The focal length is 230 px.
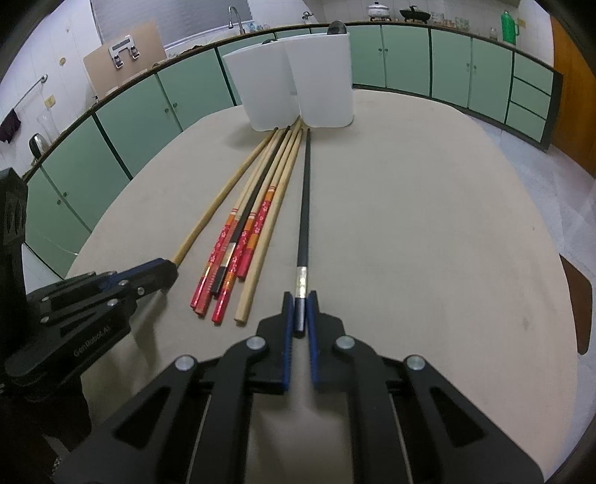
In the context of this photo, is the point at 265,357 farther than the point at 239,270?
No

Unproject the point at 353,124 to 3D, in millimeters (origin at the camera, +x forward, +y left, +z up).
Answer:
(257, -69, 152)

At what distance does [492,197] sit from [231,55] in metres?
0.310

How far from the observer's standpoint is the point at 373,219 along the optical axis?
6.15 inches

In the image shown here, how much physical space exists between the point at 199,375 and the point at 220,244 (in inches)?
4.46

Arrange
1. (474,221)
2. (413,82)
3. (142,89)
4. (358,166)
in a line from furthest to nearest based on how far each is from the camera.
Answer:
(413,82) → (142,89) → (358,166) → (474,221)

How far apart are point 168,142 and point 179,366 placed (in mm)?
1550

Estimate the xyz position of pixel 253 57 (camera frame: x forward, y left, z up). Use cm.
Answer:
(19.1, 5.2, 21.2)

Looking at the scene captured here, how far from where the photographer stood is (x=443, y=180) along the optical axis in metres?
0.169

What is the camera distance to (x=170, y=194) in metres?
0.240

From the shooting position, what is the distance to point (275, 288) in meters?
0.138

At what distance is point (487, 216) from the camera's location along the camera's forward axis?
0.136 m

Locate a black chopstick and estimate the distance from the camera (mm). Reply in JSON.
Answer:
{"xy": [304, 208], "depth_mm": 170}

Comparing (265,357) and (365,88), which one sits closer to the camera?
(265,357)

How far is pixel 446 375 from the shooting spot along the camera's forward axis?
0.084 metres

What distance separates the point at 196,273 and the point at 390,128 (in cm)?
26.4

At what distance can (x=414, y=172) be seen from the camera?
0.181 m

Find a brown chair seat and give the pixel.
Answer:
(579,302)

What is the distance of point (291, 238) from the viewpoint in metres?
0.160
